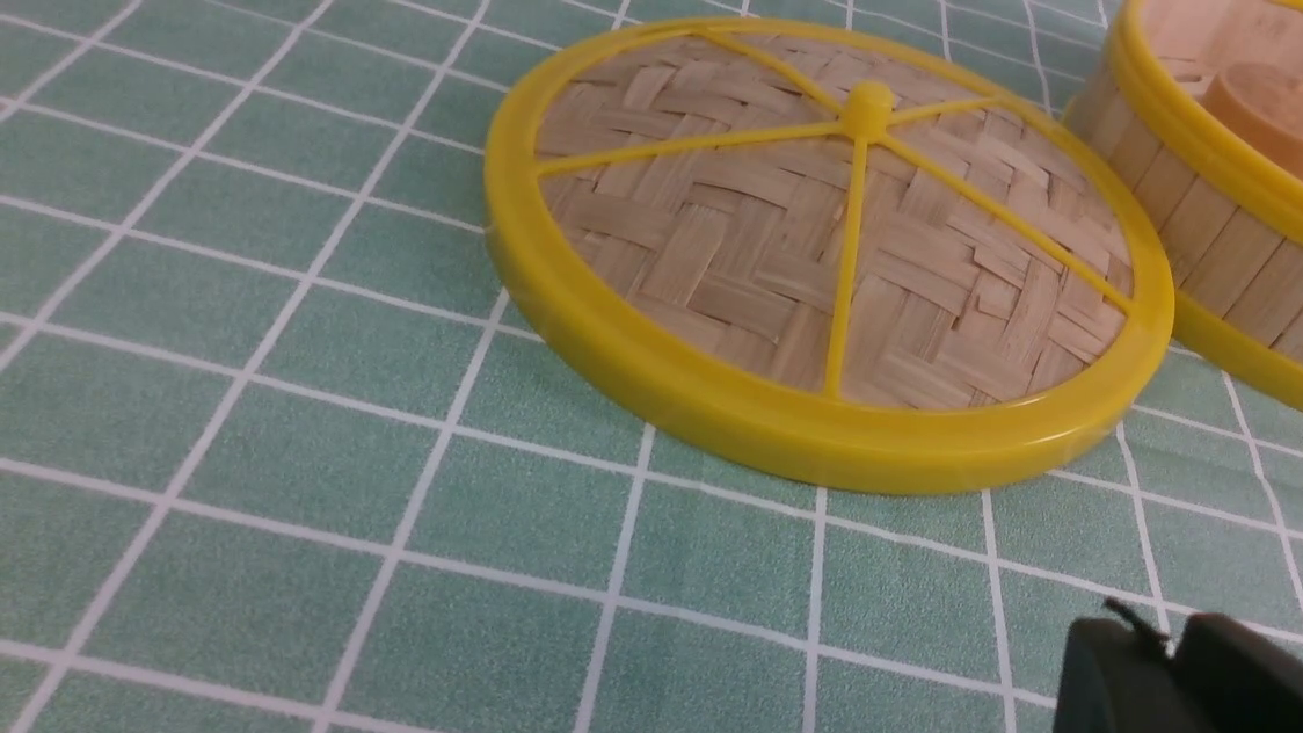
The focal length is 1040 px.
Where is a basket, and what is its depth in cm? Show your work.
Location: (831, 259)
Opposite edges: (488, 143), (1156, 366)
Span in the image = sqrt((1156 - 488)^2 + (366 - 143)^2) = 704 px
Actual span: about 20.5 cm
Depth = focal length * actual span / span in the image = 1040 * 20.5 / 704 = 30.3 cm
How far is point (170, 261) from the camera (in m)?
0.263
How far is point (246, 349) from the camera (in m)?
0.250
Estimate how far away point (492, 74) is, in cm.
36.1
